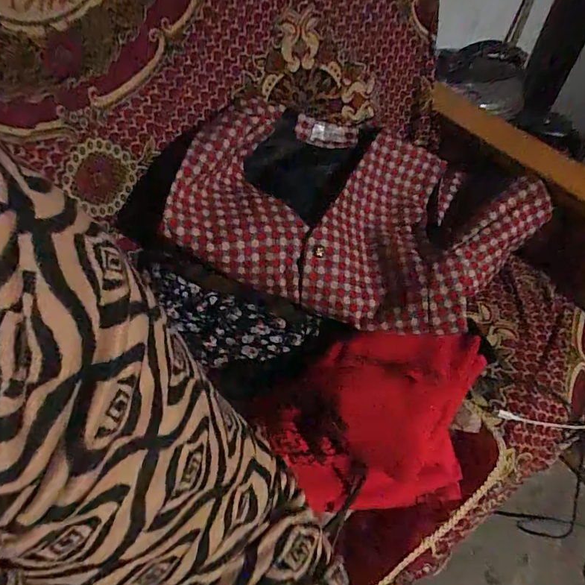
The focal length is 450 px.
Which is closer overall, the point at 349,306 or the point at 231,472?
the point at 231,472

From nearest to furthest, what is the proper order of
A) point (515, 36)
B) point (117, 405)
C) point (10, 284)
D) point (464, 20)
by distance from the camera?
point (10, 284) → point (117, 405) → point (464, 20) → point (515, 36)

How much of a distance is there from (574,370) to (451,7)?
2.173 feet

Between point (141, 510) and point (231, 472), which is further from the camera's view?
point (231, 472)

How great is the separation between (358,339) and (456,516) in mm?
228

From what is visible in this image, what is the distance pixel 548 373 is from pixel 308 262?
0.35 m

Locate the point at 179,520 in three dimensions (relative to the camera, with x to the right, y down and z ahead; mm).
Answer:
(-49, 99, 197)

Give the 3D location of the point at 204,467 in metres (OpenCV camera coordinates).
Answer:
(-0.040, 0.081, 0.207)

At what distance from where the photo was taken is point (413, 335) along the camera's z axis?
1.792ft

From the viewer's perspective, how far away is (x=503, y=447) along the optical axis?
21.63 inches

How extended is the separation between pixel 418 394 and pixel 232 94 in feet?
1.44

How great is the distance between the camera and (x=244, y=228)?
538 millimetres

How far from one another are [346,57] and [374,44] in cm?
4.9

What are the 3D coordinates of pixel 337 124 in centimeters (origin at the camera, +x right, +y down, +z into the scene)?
(6.8, -25.2, 66.8)

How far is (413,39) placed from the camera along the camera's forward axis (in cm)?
65.1

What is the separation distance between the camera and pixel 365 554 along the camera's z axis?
1.579ft

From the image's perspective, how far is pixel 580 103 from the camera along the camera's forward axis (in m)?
0.90

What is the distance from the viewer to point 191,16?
510 mm

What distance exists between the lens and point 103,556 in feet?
0.57

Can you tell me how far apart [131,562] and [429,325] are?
0.43m

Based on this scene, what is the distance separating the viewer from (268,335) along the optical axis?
1.899ft

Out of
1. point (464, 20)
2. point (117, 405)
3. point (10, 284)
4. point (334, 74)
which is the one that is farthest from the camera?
point (464, 20)

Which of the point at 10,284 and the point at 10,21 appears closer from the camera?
the point at 10,284
